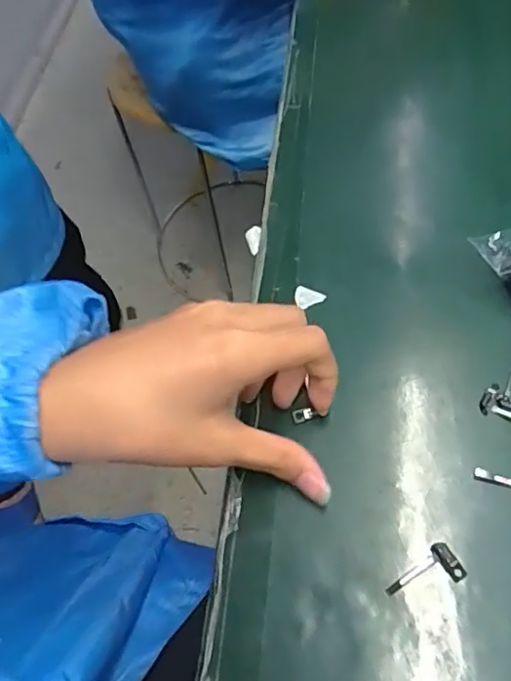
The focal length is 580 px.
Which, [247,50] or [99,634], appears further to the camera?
[247,50]

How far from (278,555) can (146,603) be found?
148mm

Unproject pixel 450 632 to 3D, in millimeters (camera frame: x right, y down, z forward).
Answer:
(85, 127, 247)

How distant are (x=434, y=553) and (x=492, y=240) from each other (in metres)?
0.171

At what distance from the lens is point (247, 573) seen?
0.271 m

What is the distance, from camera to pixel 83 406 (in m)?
0.249

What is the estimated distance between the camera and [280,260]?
37.0cm

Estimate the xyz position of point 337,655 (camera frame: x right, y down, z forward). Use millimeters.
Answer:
(36, 136, 248)

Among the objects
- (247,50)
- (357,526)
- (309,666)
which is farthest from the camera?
(247,50)

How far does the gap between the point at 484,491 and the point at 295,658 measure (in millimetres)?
116

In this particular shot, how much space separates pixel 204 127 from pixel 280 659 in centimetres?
75.1

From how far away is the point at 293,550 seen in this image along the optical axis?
271 millimetres

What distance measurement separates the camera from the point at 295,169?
404 mm

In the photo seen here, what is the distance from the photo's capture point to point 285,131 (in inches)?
16.54

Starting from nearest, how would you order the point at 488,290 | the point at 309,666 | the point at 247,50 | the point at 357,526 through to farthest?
the point at 309,666
the point at 357,526
the point at 488,290
the point at 247,50

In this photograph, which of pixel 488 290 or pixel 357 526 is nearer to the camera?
pixel 357 526

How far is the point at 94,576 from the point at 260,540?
146 millimetres

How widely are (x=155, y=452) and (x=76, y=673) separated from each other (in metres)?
0.109

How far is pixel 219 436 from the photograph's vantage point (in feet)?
0.866

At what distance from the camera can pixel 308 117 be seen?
0.429m

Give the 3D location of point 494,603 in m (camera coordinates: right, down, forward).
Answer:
(0.107, 0.117, 0.252)

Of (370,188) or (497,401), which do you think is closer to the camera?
(497,401)

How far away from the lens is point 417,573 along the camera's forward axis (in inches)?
10.26
